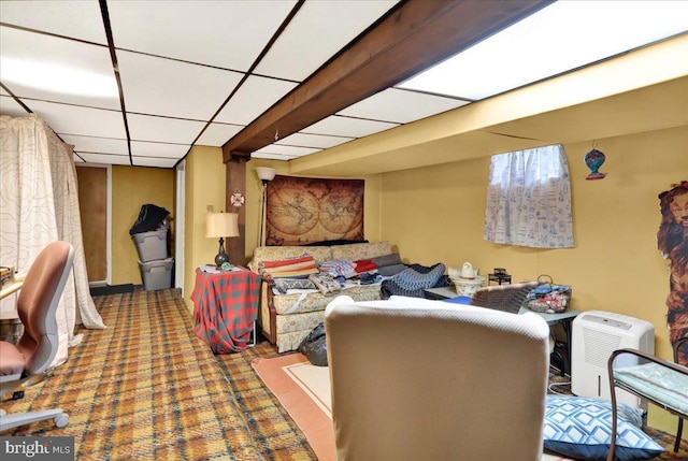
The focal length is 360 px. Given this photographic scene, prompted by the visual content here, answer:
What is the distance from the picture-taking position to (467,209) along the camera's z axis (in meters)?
3.98

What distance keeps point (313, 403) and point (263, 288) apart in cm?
148

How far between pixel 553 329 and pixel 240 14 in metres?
3.30

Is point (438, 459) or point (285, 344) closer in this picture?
point (438, 459)

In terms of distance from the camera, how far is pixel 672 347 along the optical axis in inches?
94.9

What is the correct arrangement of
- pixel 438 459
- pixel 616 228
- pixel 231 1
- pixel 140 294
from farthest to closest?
1. pixel 140 294
2. pixel 616 228
3. pixel 231 1
4. pixel 438 459

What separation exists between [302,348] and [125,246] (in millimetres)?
4076

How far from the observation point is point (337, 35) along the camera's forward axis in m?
1.50

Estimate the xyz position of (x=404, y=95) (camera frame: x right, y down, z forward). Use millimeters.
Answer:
(359, -801, 2115)

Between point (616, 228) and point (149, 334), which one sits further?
point (149, 334)

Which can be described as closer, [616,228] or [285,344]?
[616,228]

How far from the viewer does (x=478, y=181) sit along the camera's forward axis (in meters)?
3.83

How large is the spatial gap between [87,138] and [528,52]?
12.9 ft

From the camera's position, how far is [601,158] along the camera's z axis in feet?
8.61

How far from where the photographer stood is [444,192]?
4.27m

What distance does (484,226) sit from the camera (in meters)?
3.76

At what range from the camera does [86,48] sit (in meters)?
1.60

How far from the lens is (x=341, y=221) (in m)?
5.10

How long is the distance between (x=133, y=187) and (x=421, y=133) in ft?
16.8

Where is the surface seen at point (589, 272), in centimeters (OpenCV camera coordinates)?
(200, 34, 292)

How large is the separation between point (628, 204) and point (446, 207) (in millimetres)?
1825

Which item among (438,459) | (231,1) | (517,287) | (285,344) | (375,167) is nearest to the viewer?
(438,459)

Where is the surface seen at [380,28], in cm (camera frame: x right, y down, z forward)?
(14, -79, 139)
